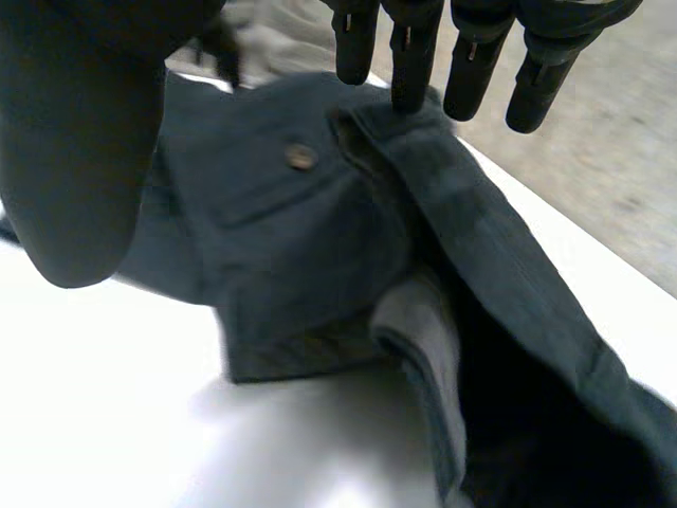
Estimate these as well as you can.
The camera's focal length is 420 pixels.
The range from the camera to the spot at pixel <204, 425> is 22.4cm.
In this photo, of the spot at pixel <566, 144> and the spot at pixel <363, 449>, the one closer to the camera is the spot at pixel <363, 449>.
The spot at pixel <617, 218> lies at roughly 63.7cm from the camera.
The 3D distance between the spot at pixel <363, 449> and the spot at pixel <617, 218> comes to 60.1cm.
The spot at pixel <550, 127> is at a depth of 66.8cm.
